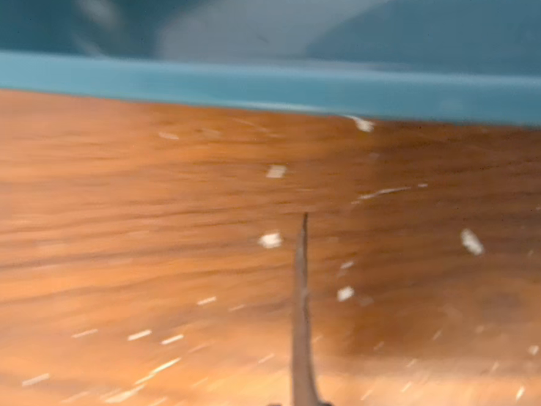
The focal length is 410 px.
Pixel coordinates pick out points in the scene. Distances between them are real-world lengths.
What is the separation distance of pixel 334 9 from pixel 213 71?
8.1cm

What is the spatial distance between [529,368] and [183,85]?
13.3 centimetres

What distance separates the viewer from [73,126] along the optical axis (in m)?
0.185

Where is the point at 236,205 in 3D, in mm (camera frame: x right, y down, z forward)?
(-12, 1, 161)

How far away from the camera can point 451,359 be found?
0.137 metres

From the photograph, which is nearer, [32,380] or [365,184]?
[365,184]

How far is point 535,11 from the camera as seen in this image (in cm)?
13.5

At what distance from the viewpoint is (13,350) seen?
18.6 centimetres

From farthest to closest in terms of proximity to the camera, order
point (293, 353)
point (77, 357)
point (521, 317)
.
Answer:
1. point (77, 357)
2. point (293, 353)
3. point (521, 317)

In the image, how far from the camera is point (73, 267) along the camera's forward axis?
0.180 meters

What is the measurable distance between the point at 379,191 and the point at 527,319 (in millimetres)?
61

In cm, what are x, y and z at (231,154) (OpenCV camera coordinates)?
(-1.5, -1.8, 16.3)

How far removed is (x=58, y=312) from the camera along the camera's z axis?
0.181 m

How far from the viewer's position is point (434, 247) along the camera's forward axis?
0.141 metres

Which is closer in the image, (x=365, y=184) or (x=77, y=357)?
(x=365, y=184)

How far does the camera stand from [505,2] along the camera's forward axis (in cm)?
13.8

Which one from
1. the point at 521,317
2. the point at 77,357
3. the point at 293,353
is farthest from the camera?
the point at 77,357

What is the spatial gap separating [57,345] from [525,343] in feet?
0.593

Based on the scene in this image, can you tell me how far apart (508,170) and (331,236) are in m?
0.063

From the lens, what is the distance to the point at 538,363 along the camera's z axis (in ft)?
0.425

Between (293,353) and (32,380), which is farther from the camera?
(32,380)

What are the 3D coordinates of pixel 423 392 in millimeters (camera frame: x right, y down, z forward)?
(53, 60, 139)

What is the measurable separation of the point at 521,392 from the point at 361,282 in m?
0.059
